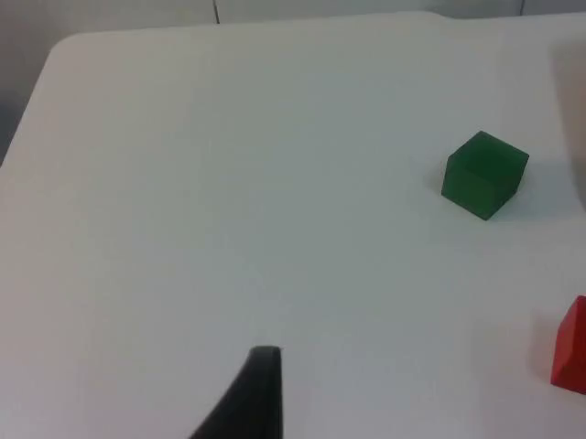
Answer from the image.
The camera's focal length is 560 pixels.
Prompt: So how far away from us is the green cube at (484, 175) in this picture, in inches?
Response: Around 18.9 in.

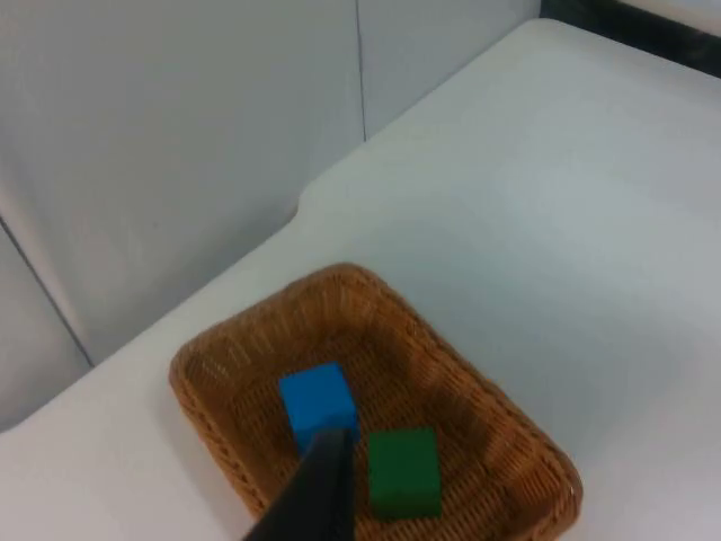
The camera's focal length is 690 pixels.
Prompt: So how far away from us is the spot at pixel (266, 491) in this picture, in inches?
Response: Around 19.2 in.

